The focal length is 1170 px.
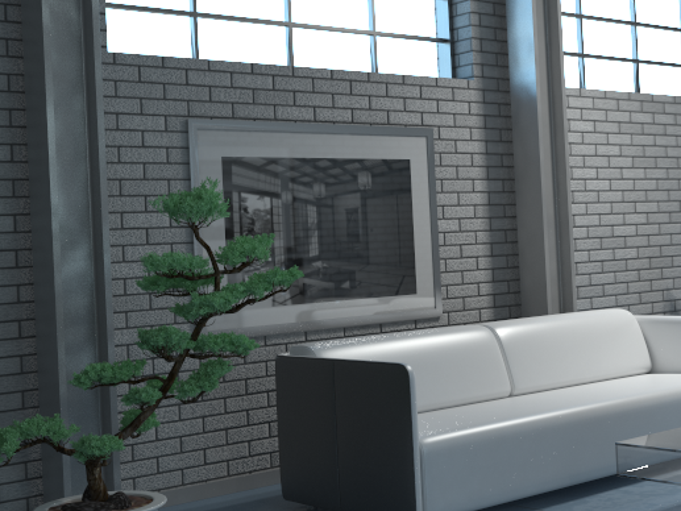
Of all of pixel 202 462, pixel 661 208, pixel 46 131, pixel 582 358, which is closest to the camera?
pixel 46 131

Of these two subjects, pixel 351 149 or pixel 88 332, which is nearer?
pixel 88 332

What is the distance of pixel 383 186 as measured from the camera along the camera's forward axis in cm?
602

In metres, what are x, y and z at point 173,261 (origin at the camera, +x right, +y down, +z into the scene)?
(-0.55, 0.02, 3.90)

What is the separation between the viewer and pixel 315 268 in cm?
574

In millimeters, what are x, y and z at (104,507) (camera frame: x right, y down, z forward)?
(-778, 835, 3960)

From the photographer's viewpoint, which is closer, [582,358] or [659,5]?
[582,358]

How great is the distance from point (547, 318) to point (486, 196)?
0.98 metres

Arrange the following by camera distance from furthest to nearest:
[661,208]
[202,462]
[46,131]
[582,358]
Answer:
1. [661,208]
2. [582,358]
3. [202,462]
4. [46,131]

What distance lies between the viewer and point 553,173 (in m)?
6.52

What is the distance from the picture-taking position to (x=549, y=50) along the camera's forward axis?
6512mm

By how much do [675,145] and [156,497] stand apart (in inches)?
186

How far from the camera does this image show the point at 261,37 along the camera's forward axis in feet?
19.2

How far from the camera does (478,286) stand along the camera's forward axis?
21.1 ft

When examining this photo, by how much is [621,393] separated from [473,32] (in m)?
2.32

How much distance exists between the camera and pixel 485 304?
6.46 metres

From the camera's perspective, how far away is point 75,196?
189 inches

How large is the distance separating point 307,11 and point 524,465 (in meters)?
2.67

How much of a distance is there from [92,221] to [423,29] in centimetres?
250

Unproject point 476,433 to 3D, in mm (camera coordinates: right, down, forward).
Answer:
(525, 689, 4503)

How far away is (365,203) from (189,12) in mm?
1280

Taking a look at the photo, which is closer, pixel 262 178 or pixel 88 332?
pixel 88 332

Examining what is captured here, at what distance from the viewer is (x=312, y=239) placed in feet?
18.8
